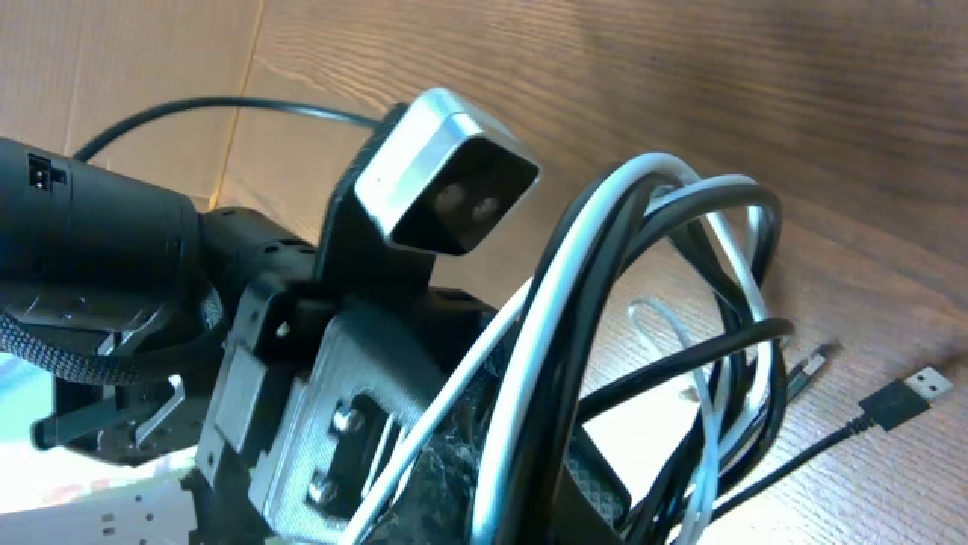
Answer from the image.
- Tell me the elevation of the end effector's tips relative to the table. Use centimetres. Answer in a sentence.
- The tips are 24 centimeters up.
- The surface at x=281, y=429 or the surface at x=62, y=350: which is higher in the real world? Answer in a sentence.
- It's the surface at x=62, y=350.
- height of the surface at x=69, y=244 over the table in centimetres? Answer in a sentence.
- It's 29 centimeters up.
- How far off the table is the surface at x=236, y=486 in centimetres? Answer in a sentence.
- It's 25 centimeters up.
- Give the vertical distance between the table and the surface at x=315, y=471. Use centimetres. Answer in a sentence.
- It's 25 centimeters up.
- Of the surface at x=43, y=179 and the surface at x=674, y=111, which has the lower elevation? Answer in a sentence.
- It's the surface at x=674, y=111.
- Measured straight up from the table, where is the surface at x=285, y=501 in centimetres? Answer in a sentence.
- It's 25 centimeters up.
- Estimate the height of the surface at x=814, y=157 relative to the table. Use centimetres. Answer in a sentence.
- Its height is 0 centimeters.
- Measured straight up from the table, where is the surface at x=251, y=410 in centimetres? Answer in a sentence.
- Its height is 25 centimeters.
